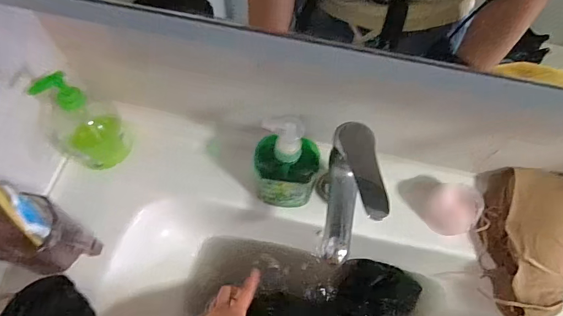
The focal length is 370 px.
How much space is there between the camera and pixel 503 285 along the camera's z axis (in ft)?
1.67

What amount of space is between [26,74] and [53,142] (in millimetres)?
100

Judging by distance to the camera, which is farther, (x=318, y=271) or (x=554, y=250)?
(x=318, y=271)

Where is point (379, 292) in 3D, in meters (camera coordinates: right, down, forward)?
(0.147, 0.202, 0.560)

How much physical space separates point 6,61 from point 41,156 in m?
0.13

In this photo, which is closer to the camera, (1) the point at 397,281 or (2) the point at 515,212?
(2) the point at 515,212

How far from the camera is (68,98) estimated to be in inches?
17.95

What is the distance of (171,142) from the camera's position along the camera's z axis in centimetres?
58.4

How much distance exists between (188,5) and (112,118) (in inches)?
9.91

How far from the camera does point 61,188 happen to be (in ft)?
1.75

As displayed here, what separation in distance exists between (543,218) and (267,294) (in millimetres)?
391

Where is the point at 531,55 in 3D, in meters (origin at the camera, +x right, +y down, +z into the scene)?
(1.015, -0.417, 1.506)

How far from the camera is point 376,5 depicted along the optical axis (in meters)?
0.58

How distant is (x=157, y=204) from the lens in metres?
0.56

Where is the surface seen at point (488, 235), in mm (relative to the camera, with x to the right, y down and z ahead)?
(295, 110, 529)

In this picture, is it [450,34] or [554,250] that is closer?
[554,250]

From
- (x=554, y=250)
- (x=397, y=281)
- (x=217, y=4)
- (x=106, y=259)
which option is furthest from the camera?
(x=217, y=4)

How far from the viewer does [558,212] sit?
46.6 cm

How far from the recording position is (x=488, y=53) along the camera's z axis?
0.56 meters

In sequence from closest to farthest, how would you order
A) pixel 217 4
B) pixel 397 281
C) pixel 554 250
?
pixel 554 250 → pixel 397 281 → pixel 217 4

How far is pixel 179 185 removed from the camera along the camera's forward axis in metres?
0.59

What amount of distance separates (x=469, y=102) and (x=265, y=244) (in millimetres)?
367

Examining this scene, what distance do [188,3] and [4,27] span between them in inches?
11.71
